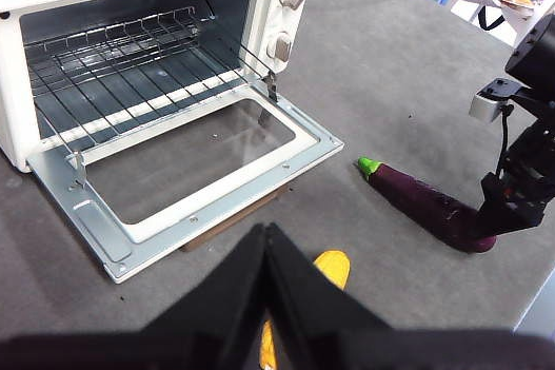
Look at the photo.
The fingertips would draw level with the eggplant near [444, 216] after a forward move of 354 millimetres.
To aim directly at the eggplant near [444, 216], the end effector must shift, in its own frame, down.
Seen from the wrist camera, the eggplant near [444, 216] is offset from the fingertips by 194 millimetres right.
